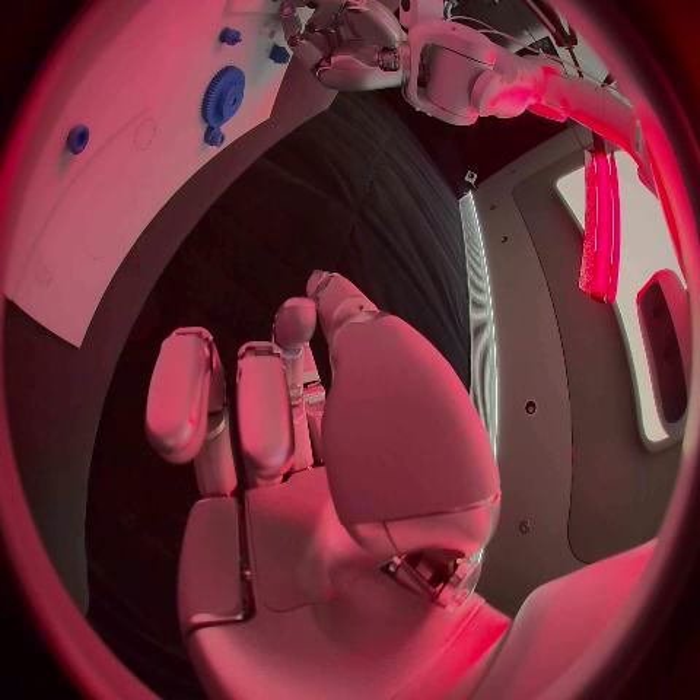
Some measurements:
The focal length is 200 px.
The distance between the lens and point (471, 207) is 2.24 m.
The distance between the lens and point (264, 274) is 0.60 m.
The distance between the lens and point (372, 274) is 0.90 m.
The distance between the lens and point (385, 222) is 1.03 m.
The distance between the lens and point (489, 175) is 2.08 m.
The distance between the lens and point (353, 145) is 0.98 m.
